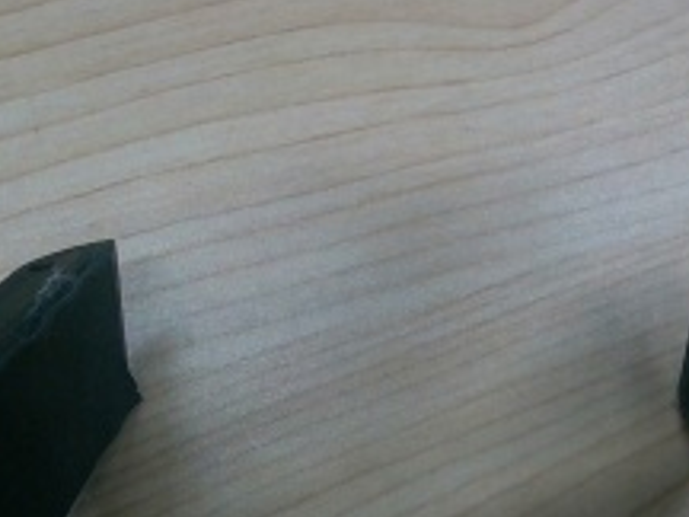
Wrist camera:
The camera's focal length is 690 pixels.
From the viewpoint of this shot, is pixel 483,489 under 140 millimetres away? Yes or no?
yes
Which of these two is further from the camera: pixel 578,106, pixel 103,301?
pixel 578,106
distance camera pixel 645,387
about 101 millimetres
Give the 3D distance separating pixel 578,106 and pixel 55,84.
about 95 millimetres
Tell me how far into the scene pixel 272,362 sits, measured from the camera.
about 103 millimetres
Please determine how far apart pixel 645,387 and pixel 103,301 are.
about 77 millimetres
